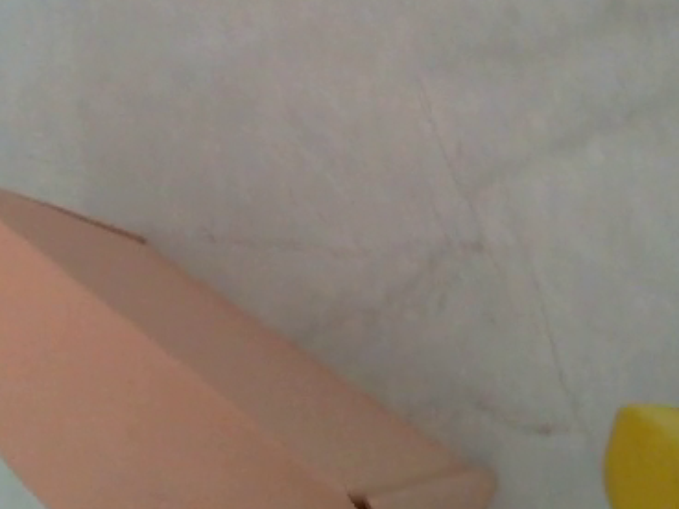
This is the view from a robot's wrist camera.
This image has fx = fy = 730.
Describe the move, relative to the hand, that would put the fingertips at the paper box at (229, 476). Measure in inches. Digits only. Use signs: + is right and down and forward.
Answer:
-0.3, 1.3, 0.9
